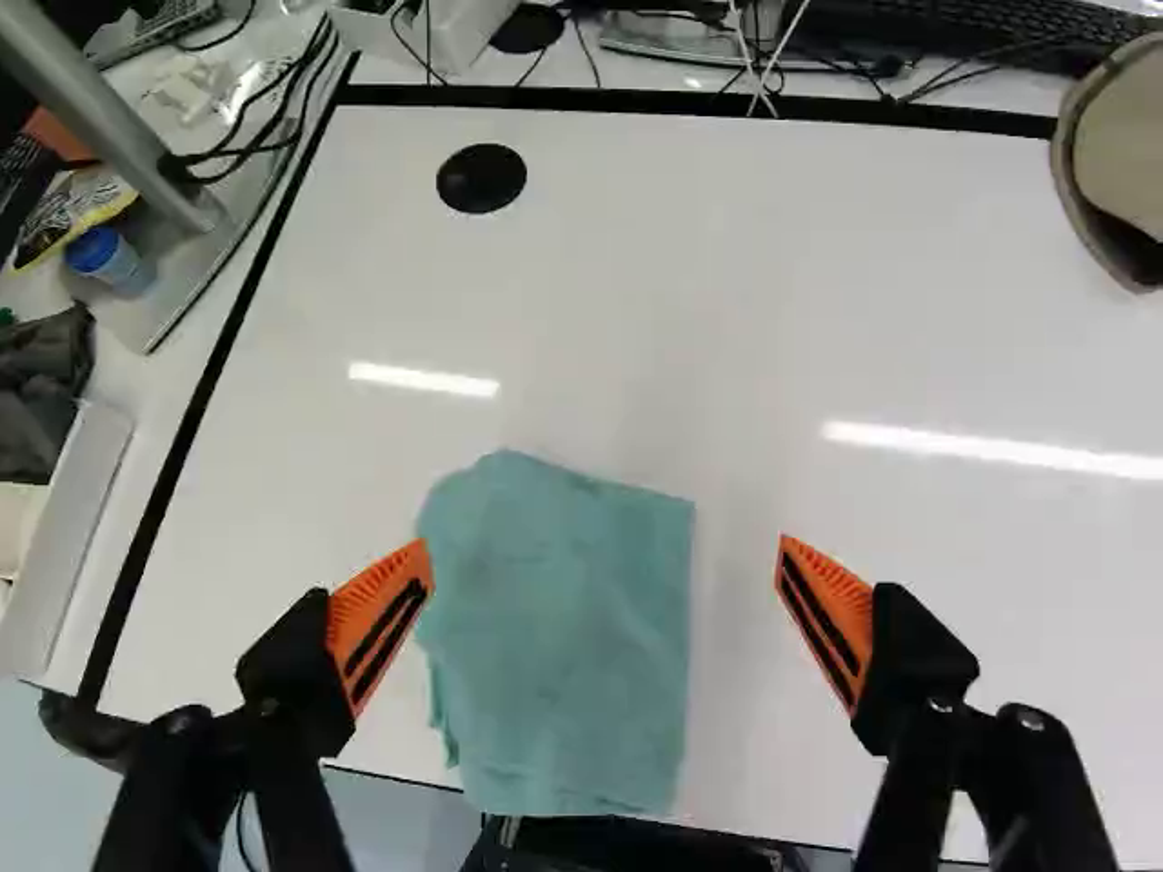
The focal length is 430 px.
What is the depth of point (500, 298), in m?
0.38
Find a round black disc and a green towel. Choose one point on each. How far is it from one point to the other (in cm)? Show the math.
Round black disc: at (482, 177), depth ≈ 42.4 cm
Green towel: at (551, 631), depth ≈ 27.7 cm
Gap across the image ≈ 39.5 cm
Depth gap = 42.4 - 27.7 = 14.7 cm
Straight-line distance = √(gap across the image² + depth gap²) = √(39.5² + 14.7²) = 42.1 cm
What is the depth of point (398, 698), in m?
0.29
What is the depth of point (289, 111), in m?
0.53
